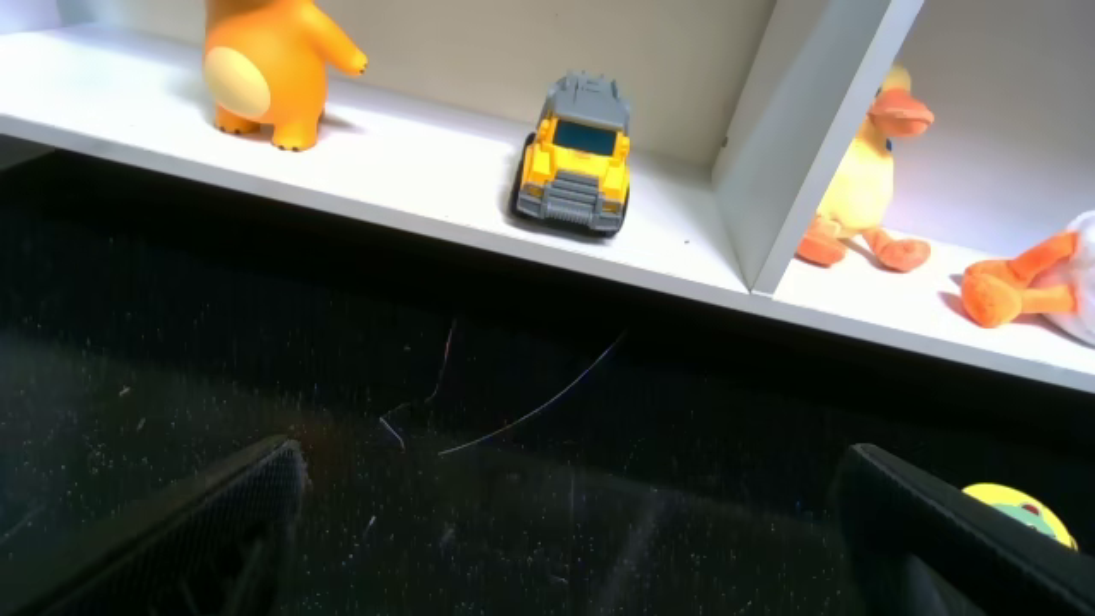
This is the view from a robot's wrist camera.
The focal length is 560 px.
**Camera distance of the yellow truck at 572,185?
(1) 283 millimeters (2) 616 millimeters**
(1) 283 millimeters

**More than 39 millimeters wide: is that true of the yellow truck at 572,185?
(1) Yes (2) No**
(1) Yes

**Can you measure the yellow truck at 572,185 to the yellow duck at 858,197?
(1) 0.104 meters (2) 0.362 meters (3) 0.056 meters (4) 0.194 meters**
(4) 0.194 meters

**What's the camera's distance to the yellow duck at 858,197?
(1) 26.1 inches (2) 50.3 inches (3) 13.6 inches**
(3) 13.6 inches

